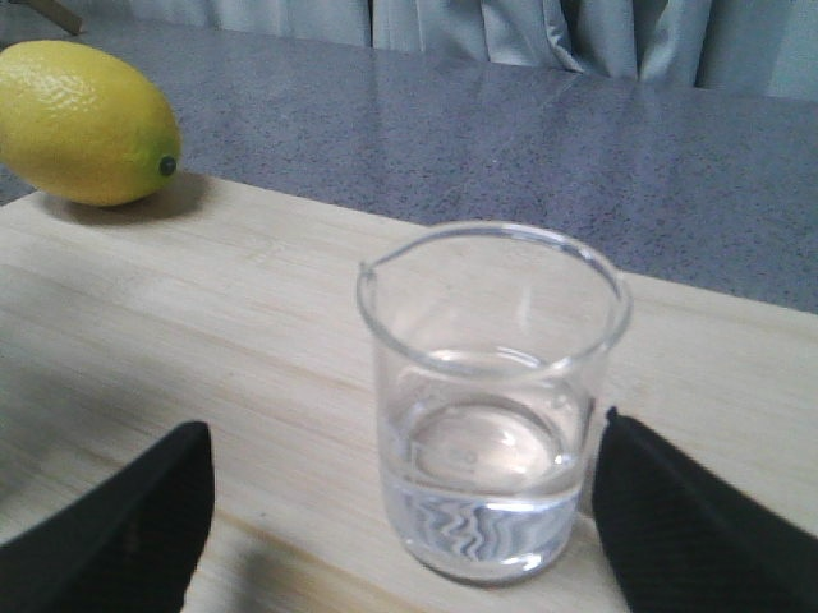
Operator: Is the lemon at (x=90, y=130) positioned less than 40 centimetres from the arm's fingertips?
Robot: yes
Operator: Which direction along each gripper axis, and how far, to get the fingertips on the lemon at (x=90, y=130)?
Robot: left by 12.2 centimetres, up by 4.4 centimetres and forward by 15.0 centimetres
